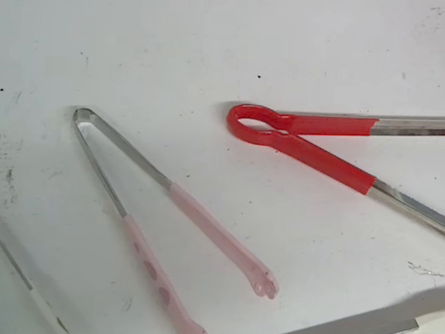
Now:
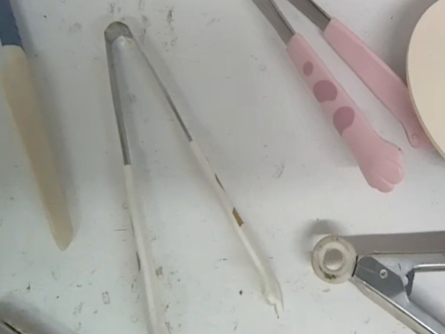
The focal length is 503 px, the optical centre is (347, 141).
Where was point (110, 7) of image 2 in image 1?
out of view
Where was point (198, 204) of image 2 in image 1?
out of view
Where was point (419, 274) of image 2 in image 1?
out of view
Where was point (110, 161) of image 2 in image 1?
out of view
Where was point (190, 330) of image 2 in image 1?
out of view
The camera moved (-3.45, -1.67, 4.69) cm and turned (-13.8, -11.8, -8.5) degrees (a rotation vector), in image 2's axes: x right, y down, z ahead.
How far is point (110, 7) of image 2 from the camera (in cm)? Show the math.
Match in image 1: out of view, so can't triangulate
Depth by eye ≈ 29.7 cm
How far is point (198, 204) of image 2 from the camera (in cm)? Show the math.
Match in image 1: out of view, so can't triangulate
Depth by eye ≈ 27.7 cm
